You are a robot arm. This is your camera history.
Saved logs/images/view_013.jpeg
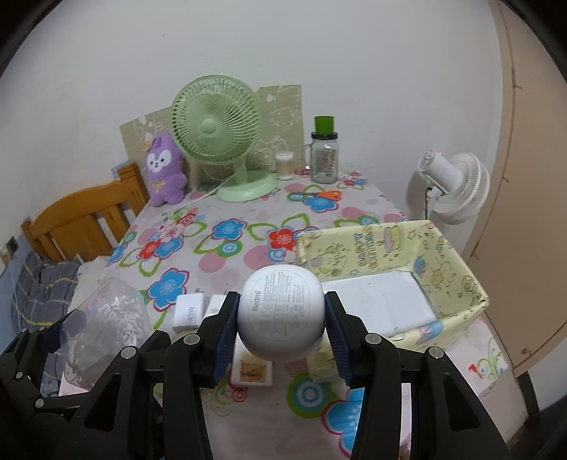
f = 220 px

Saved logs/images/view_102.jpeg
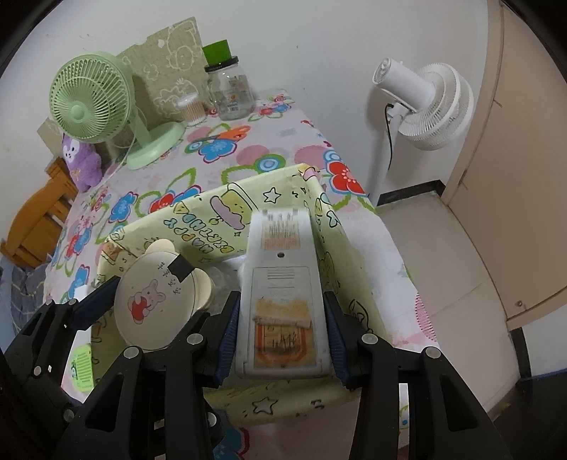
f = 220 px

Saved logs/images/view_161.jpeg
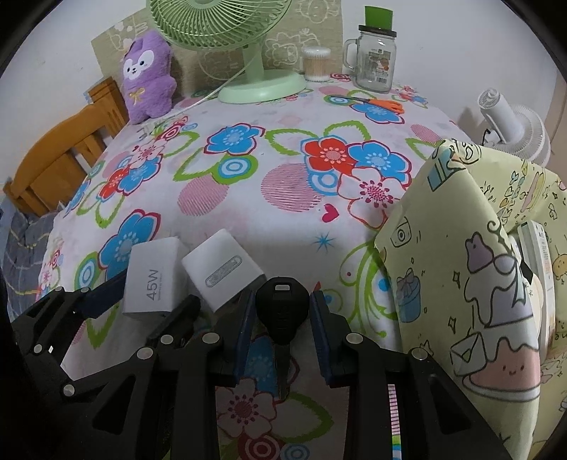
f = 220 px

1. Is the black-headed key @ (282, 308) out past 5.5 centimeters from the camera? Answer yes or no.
yes
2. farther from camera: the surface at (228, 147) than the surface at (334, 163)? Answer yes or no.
yes
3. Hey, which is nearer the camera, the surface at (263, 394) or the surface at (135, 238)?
surface at (263, 394)
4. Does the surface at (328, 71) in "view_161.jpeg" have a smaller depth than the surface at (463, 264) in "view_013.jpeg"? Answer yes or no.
no
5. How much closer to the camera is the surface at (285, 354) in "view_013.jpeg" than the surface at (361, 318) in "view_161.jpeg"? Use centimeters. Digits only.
3.4
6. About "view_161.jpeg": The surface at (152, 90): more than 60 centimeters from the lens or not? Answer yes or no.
no
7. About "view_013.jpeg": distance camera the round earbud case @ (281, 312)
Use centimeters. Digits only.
10.1
